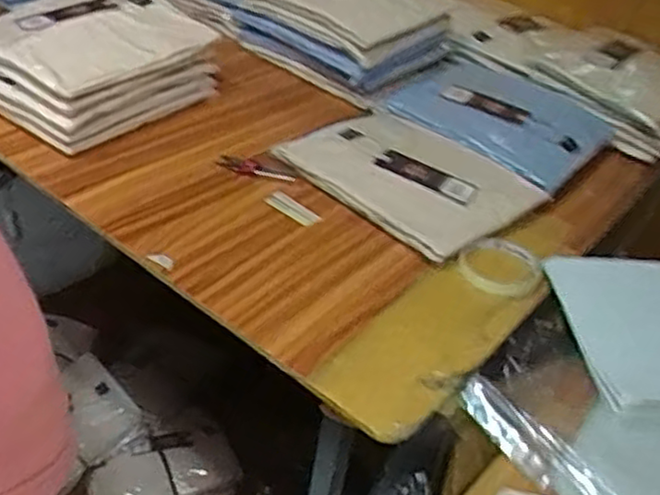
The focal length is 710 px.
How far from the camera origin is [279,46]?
41.57 inches

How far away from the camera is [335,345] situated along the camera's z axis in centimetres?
60.9

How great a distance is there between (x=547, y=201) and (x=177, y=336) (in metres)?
1.077

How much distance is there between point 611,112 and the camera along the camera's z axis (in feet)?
3.309

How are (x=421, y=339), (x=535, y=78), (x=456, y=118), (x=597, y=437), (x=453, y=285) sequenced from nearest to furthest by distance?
(x=597, y=437) < (x=421, y=339) < (x=453, y=285) < (x=456, y=118) < (x=535, y=78)

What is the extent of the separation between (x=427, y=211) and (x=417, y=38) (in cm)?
39.4

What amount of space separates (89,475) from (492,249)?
101.9cm

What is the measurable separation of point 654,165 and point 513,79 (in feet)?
0.811

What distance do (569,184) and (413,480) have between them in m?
0.432

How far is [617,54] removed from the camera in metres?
1.118

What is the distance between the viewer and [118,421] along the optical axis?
56.24 inches

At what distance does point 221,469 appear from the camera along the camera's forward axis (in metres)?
1.451

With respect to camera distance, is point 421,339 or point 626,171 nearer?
point 421,339

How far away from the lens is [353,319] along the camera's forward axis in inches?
25.25

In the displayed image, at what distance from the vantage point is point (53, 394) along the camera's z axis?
0.316 m

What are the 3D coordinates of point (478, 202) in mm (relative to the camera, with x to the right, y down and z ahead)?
(168, -51, 799)

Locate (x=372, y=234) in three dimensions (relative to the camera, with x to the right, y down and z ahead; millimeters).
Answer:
(45, -14, 754)

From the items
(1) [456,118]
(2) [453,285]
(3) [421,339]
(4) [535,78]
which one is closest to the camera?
(3) [421,339]

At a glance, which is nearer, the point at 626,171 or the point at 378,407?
the point at 378,407

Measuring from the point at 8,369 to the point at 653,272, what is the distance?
0.640 metres

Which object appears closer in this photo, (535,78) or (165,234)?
(165,234)

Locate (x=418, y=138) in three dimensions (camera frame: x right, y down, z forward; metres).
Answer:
(0.112, -0.137, 0.893)

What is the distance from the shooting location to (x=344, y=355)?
1.980 ft
